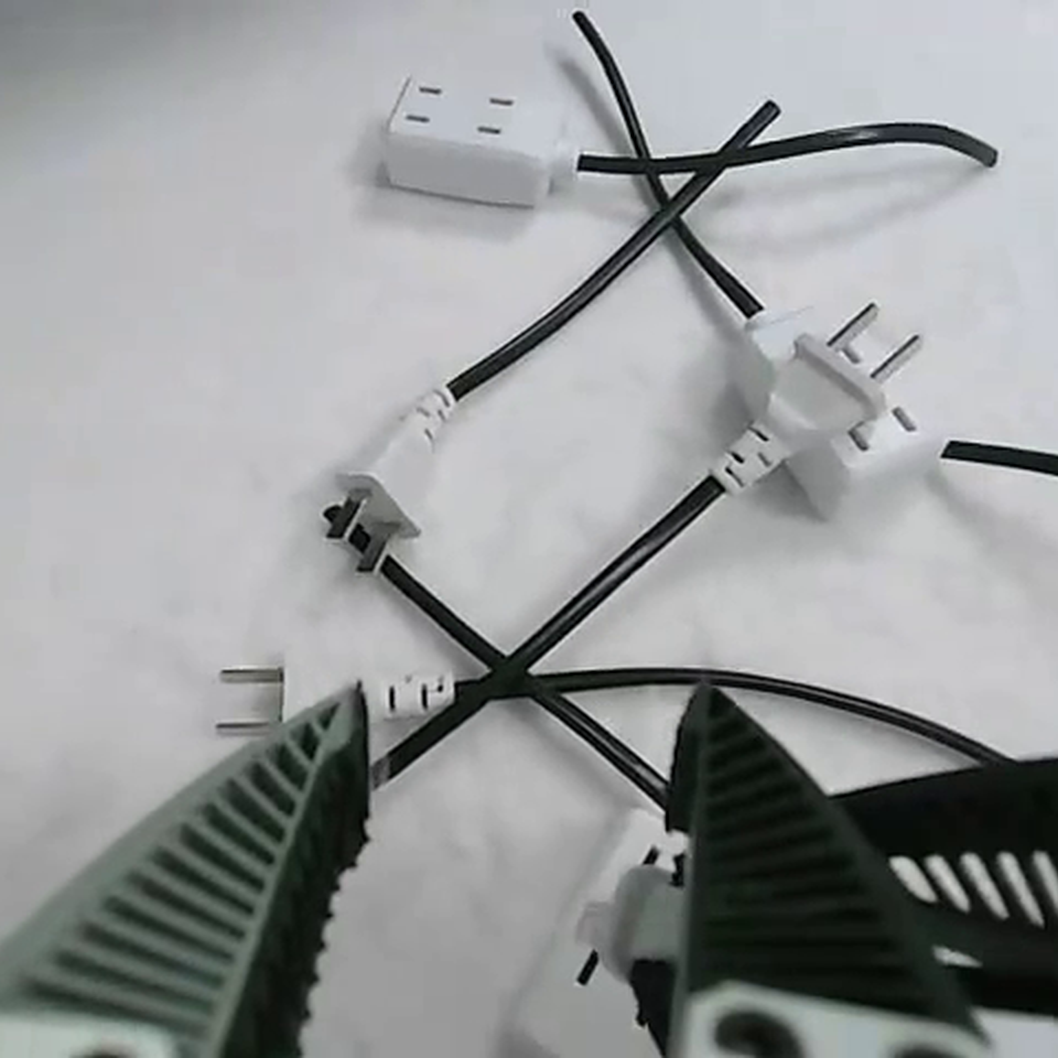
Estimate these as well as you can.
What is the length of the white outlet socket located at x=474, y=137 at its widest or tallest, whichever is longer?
5.8 centimeters, roughly.
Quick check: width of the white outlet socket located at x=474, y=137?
Around 3.1 centimeters across.
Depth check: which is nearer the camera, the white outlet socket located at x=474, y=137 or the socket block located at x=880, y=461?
The socket block is closest.
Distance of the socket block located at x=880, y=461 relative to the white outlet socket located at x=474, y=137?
About 14.7 centimeters apart.
